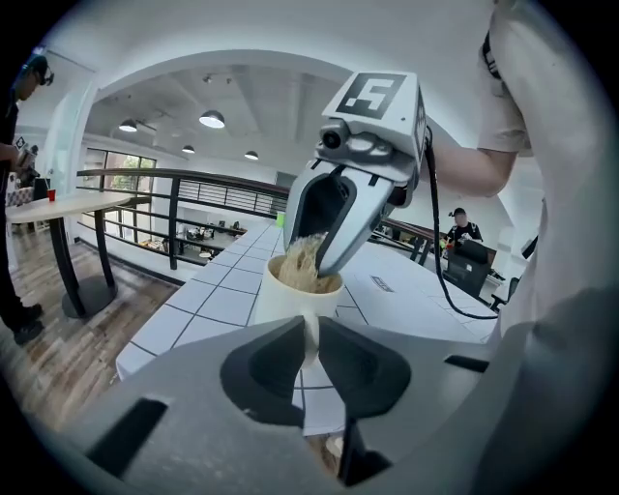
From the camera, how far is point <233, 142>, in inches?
Looks like 199.5 inches.
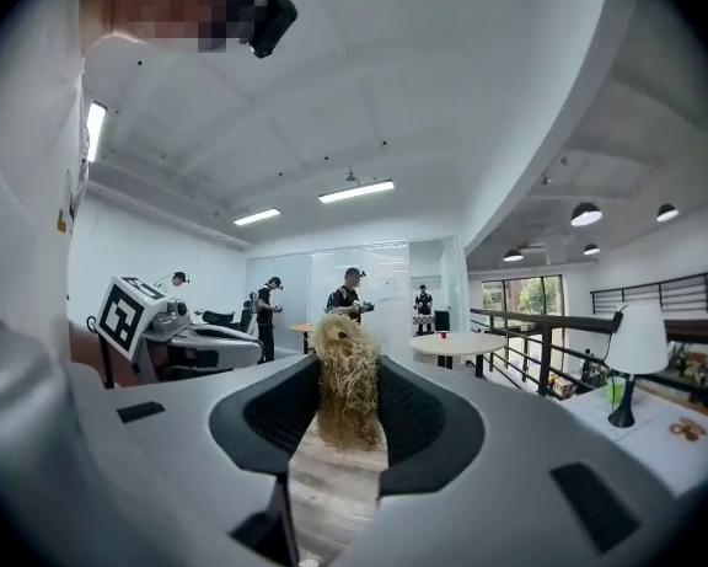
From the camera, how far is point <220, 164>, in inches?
Looks like 105.9 inches.
